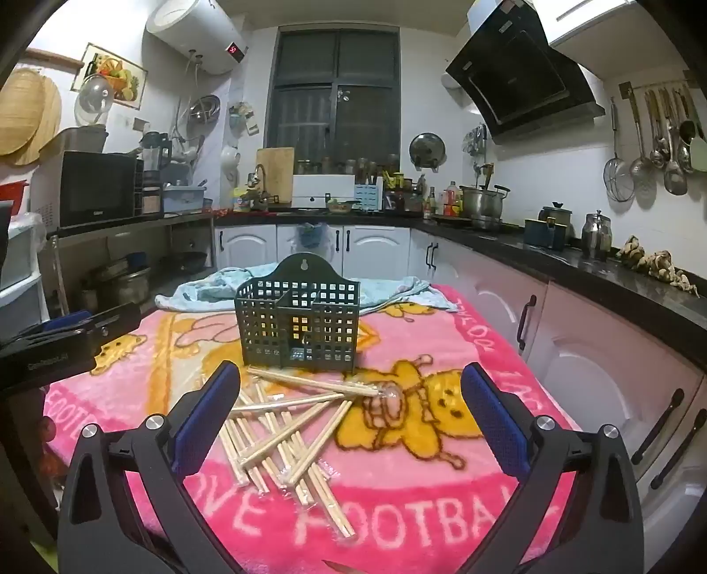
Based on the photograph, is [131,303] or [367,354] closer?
[131,303]

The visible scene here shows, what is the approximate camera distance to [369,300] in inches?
24.76

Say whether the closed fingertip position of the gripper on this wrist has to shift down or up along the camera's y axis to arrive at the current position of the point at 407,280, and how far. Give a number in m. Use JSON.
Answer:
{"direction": "up", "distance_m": 0.065}

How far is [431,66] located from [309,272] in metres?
2.466

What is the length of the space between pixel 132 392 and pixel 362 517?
342 millimetres

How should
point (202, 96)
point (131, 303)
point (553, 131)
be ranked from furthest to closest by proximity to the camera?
1. point (202, 96)
2. point (553, 131)
3. point (131, 303)

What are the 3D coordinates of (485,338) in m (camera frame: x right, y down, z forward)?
(0.265, 0.096, 0.482)

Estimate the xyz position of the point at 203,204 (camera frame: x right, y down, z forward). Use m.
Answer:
(-0.956, -0.557, 1.516)

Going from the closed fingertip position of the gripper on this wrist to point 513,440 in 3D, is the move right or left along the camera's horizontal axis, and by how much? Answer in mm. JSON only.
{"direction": "right", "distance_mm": 49}

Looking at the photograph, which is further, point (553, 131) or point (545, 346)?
point (553, 131)

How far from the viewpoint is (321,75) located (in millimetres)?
1872

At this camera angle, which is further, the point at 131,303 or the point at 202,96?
the point at 202,96

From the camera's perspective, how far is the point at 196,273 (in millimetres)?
1442

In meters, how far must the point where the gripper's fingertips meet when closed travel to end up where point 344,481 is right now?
0.161

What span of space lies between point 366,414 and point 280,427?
0.103 meters

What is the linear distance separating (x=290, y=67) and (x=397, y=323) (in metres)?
2.578

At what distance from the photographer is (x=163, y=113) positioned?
116.8 centimetres

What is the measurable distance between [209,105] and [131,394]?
6.664ft

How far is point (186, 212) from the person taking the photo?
1.312 m

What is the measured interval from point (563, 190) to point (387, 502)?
4.342 ft

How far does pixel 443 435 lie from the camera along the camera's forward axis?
0.263 meters

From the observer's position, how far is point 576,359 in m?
0.341

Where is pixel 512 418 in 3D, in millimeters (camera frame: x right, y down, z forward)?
(53, 42, 70)

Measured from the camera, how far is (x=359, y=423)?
287 mm

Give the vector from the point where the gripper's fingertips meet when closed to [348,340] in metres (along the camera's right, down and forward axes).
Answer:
(-0.005, 0.034, 0.242)

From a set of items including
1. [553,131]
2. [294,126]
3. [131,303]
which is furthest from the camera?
[294,126]

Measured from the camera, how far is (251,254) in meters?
1.630
